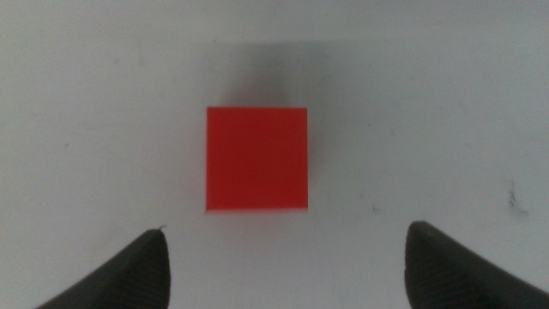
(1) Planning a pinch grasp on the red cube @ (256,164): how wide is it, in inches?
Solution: 2.0 in.
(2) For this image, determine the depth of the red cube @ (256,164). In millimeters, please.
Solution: 190 mm.
